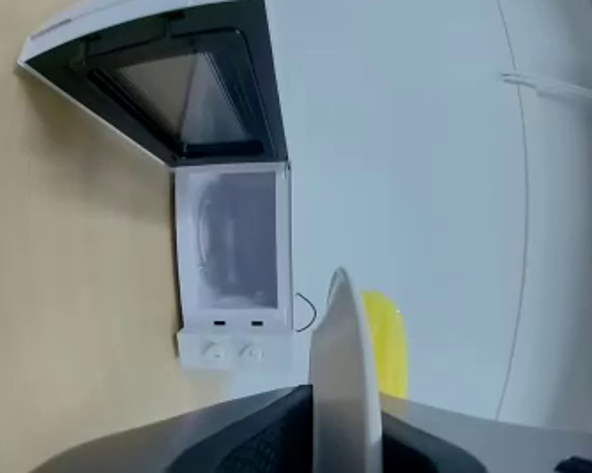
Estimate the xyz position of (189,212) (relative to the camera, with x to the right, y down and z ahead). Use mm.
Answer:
(-203, -47, 496)

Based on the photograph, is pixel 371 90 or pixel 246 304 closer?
pixel 246 304

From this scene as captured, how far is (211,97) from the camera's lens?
286mm

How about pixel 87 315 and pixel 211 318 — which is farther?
pixel 211 318

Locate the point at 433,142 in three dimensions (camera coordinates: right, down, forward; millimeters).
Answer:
(545, -386, 967)

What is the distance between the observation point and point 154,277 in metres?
0.432

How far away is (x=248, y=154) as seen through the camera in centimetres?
43.3

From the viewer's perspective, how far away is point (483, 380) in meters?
1.021

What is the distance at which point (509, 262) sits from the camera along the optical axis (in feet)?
3.250

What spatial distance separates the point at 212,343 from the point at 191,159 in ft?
1.094

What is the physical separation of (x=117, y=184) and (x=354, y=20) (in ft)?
3.737

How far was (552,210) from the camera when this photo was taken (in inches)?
38.31

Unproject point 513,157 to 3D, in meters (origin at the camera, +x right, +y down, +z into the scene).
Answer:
(0.958, -0.367, 0.964)

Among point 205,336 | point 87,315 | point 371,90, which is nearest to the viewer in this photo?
point 87,315

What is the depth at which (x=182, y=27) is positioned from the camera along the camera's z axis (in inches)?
6.85

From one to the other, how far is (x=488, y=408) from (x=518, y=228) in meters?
0.942

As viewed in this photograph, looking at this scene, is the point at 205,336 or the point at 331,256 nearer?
the point at 205,336

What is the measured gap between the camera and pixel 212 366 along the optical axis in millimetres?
461

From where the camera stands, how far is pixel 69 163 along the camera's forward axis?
243 mm

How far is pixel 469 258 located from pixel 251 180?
96.2 cm

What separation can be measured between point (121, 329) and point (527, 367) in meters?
1.703

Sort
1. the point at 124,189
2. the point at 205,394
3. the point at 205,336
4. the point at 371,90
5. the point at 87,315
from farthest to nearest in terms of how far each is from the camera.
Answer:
the point at 371,90 > the point at 205,394 > the point at 205,336 > the point at 124,189 > the point at 87,315

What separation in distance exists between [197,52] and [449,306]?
46.43 inches
